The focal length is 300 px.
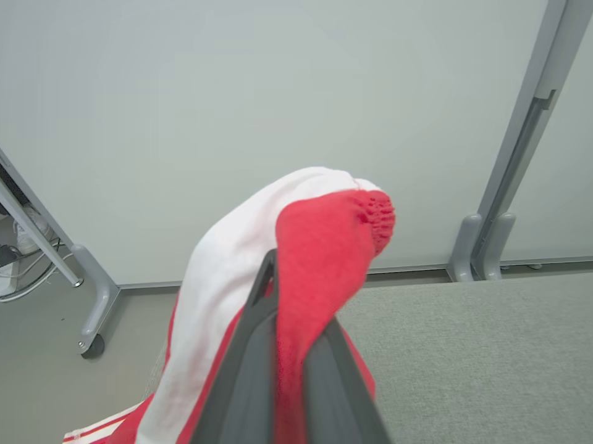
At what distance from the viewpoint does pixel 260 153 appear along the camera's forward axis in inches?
22.99

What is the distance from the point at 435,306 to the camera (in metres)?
0.375

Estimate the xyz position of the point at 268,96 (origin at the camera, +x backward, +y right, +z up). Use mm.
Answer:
(-515, -47, 210)

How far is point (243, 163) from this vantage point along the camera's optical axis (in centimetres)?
59.7

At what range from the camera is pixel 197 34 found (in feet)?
1.498

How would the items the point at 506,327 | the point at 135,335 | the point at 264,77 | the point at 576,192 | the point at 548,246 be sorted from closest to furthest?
the point at 506,327
the point at 264,77
the point at 576,192
the point at 548,246
the point at 135,335

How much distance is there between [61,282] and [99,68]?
2.794 feet

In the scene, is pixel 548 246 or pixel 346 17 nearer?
pixel 346 17

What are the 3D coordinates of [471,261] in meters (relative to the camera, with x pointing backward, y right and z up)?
(-0.767, 0.443, -0.100)

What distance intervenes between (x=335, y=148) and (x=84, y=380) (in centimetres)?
82.6

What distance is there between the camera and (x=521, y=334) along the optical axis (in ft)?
1.074

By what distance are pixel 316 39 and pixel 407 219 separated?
412mm

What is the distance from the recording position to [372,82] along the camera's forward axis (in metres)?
0.500

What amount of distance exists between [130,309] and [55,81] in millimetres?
631

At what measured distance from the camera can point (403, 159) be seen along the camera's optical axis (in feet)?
1.928

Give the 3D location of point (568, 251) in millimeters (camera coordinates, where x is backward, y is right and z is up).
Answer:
(-738, 676, -72)

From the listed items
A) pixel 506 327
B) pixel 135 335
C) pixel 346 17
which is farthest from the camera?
pixel 135 335

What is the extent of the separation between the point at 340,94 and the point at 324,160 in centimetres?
12.5

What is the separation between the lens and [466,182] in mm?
619

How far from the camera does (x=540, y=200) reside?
0.642 metres

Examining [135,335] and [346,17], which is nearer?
[346,17]

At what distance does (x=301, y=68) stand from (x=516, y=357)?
1.571 feet

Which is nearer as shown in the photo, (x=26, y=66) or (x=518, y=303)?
(x=518, y=303)
